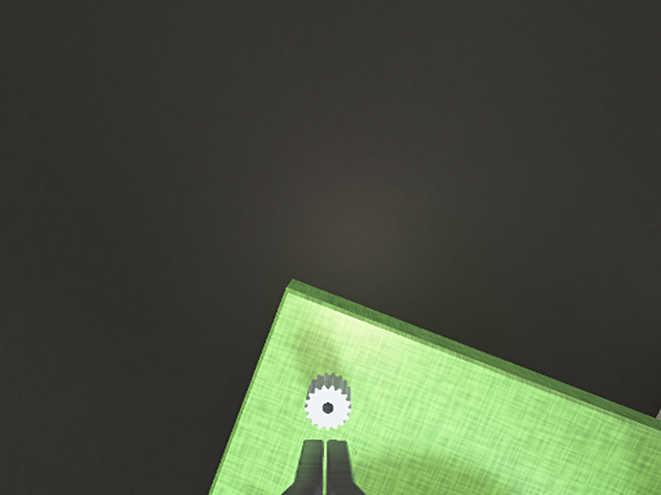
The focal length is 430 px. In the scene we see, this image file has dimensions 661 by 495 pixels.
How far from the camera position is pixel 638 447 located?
235mm

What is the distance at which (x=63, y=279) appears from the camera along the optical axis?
1087 mm

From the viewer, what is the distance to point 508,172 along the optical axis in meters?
1.009

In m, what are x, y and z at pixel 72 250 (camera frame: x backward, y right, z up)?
(-1.078, -0.650, -0.008)

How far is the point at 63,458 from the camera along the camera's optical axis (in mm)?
1140

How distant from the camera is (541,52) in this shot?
3.205ft

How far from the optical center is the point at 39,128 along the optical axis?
1.048 metres

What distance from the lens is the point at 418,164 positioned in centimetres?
101.6

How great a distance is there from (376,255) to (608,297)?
56.8cm

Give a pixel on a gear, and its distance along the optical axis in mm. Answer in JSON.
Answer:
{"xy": [332, 393], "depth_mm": 222}

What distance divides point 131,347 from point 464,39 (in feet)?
3.637

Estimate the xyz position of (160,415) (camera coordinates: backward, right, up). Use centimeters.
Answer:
(-111.5, -44.3, -44.0)

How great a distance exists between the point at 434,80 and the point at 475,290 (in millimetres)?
510

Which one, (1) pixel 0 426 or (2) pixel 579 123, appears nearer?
(2) pixel 579 123

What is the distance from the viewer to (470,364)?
0.769ft

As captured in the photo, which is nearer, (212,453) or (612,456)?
(612,456)

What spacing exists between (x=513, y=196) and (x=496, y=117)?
0.618ft

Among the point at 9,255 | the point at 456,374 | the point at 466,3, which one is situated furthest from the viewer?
the point at 9,255
